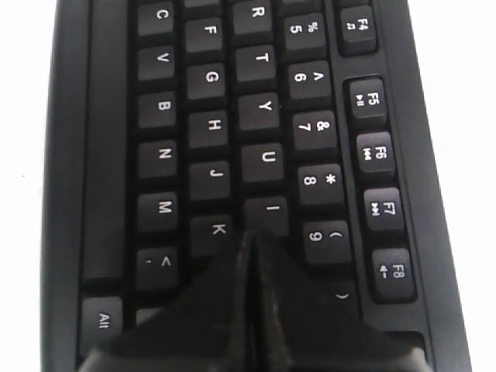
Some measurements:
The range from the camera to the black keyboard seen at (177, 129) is fourteen centimetres.
